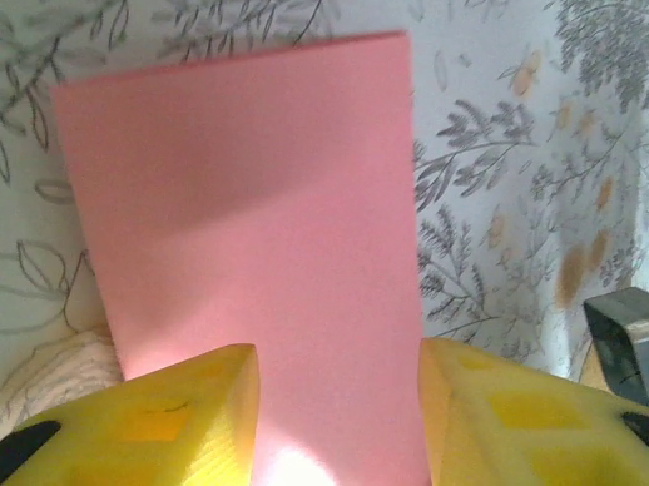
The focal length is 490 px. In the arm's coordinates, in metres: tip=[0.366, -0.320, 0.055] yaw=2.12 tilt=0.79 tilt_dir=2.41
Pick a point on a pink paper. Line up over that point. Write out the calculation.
Pink paper: pixel (243, 184)
Spot straight below the gripper: (238, 304)
Gap right in the image: about 0.003 m
Gap up in the image: about 0.030 m
Image right, in the arm's axes = (cos(yaw), sin(yaw)) = (cos(2.12), sin(2.12)) = (-0.522, 0.853)
Image up, in the arm's axes = (-sin(yaw), cos(yaw)) = (-0.853, -0.522)
Move = gap right * image right + gap up * image up = 0.003 * (-0.522, 0.853) + 0.030 * (-0.853, -0.522) = (-0.027, -0.013) m
New position = tip + move = (0.366, -0.320) + (-0.027, -0.013) = (0.339, -0.333) m
Distance to move = sqrt((-0.027)^2 + (-0.013)^2) = 0.030 m
Lined up already (within 0.02 m)? 0.030 >= 0.02, so no
